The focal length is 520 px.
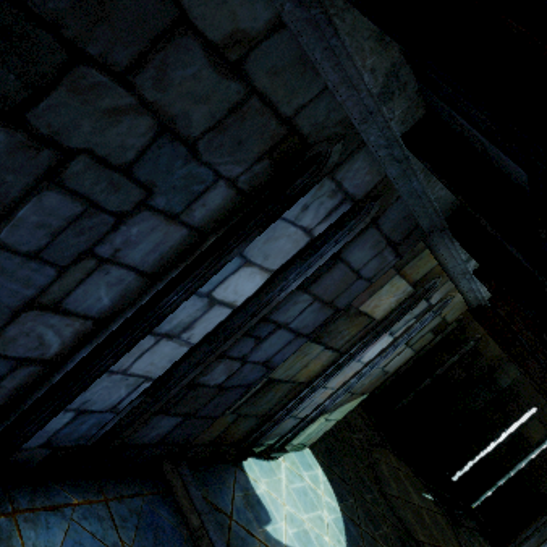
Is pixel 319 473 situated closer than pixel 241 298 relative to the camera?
No

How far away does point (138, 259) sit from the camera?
141 inches

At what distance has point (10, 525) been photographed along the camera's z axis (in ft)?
14.6

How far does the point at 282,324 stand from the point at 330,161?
2060mm

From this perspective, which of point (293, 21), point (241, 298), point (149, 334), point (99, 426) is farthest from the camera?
point (99, 426)

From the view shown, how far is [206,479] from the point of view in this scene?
6.64 meters

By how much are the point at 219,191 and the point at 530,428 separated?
14800mm

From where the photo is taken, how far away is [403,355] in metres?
8.41

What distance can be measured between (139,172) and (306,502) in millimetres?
6555

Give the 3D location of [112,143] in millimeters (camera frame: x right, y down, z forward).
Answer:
(-797, -679, 2833)

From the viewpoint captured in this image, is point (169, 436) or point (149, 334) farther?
point (169, 436)

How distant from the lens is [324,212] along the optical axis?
166 inches

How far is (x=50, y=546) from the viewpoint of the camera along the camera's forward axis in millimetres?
4554

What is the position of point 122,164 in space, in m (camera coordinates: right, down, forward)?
(-0.78, -0.60, 2.96)

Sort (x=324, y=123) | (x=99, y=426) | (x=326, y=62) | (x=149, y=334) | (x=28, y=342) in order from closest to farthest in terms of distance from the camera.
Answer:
(x=326, y=62), (x=324, y=123), (x=28, y=342), (x=149, y=334), (x=99, y=426)

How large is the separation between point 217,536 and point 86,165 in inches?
174

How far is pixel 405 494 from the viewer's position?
1175cm

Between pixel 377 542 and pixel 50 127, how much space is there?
868cm

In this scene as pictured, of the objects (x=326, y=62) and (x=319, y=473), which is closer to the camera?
(x=326, y=62)

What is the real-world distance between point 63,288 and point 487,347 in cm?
1444

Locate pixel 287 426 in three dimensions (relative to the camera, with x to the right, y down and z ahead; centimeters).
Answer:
(27, 221, 779)

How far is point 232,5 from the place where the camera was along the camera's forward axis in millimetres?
2543

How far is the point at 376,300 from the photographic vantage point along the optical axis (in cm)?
615
